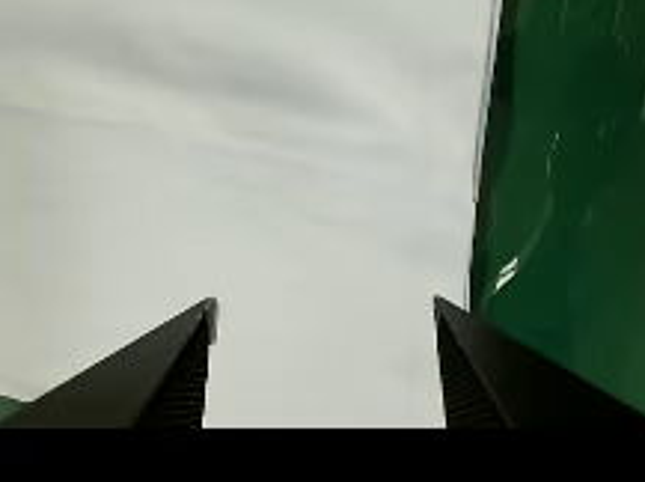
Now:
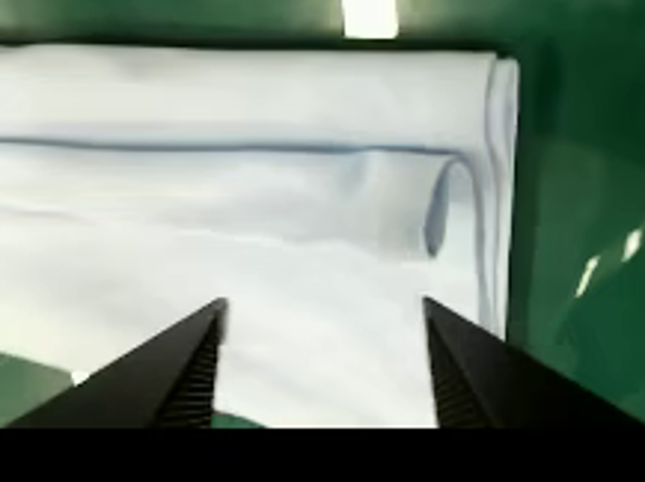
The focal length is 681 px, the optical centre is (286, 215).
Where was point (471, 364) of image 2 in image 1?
on the gripper
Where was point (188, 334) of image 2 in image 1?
on the gripper
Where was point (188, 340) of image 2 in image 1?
on the gripper
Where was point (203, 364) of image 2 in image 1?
on the gripper
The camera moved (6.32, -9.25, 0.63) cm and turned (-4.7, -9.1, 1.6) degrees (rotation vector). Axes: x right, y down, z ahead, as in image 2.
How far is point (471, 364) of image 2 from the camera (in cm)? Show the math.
Match in image 1: it moves with the camera, so can't triangulate
Depth by eye: about 13.8 cm
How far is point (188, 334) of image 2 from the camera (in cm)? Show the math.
Match in image 1: it moves with the camera, so can't triangulate
Depth by eye: about 14.0 cm
